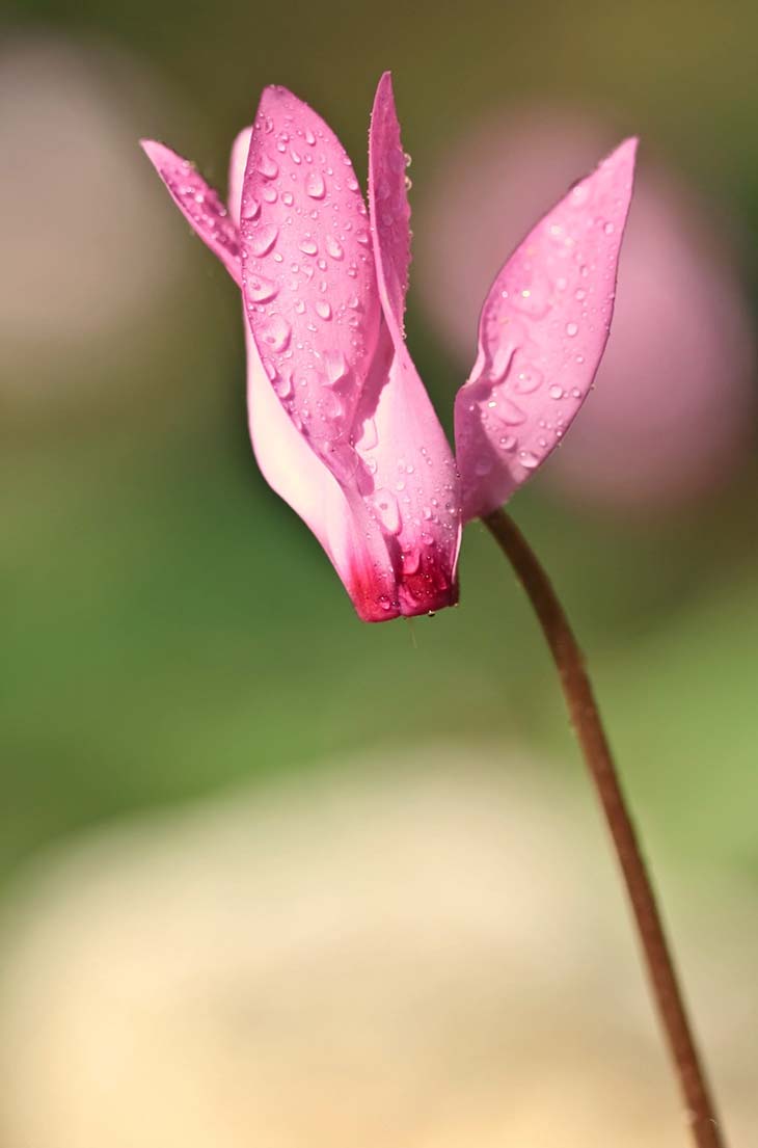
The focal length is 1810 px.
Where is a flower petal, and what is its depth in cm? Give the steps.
Position in the image: (403, 398)
Endpoints: (380, 82), (426, 610)
Size in the image = √((426 − 380)² + (610 − 82)²) = 530 px
Actual size ≈ 2.0 cm
Depth = focal length × actual size ÷ size in the image = 1810 × 2.0 ÷ 530 = 6.8 cm
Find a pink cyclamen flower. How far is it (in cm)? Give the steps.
Position in the image: (362, 358)
Endpoints: (280, 87), (454, 602)
Size in the image = √((454 − 280)² + (602 − 87)²) = 544 px
Actual size ≈ 2.1 cm
Depth = focal length × actual size ÷ size in the image = 1810 × 2.1 ÷ 544 = 7.0 cm
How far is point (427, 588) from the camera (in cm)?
7.0
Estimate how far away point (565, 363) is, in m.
0.068
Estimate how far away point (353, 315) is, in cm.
6.9
